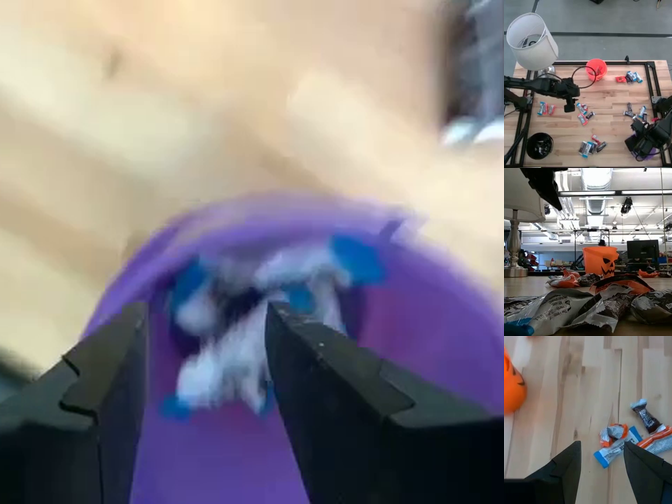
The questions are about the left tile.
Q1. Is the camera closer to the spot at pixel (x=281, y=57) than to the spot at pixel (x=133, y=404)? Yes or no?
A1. No.

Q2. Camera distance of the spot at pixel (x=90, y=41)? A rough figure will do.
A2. Roughly 21 centimeters.

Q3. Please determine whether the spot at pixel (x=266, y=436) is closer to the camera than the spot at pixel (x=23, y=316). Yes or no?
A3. Yes.

